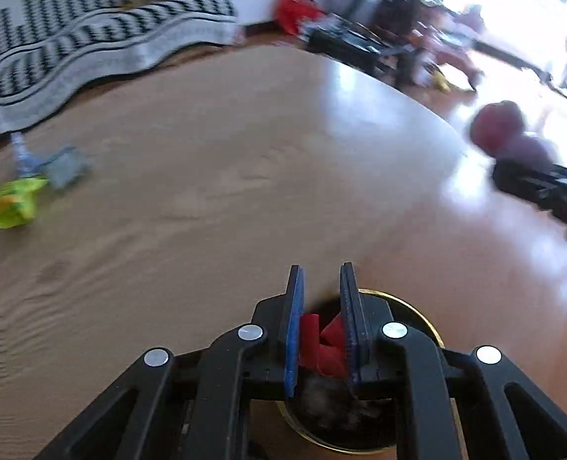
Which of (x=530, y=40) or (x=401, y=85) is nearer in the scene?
(x=401, y=85)

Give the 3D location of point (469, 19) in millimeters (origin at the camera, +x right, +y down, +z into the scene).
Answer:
(1159, -1328, 1320)

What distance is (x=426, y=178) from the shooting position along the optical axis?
32.5 cm

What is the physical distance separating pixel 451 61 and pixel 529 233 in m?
1.320

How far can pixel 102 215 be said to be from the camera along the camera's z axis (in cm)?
28.5

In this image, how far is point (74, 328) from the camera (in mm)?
207

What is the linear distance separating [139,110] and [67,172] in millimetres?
161

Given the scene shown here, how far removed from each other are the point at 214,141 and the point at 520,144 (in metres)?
0.327

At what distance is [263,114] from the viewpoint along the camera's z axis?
0.404 meters

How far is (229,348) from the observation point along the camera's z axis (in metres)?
0.074

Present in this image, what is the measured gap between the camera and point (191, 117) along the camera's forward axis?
40.1 cm

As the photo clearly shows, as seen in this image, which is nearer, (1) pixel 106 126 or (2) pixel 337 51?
(1) pixel 106 126

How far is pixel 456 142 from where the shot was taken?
37.9 centimetres

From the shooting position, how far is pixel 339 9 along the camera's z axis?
7.182 ft

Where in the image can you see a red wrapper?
(321, 343)

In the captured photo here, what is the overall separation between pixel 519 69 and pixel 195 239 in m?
3.687

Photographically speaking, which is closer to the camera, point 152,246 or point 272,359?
point 272,359

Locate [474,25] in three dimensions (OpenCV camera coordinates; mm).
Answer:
(1194, -1291, 1327)
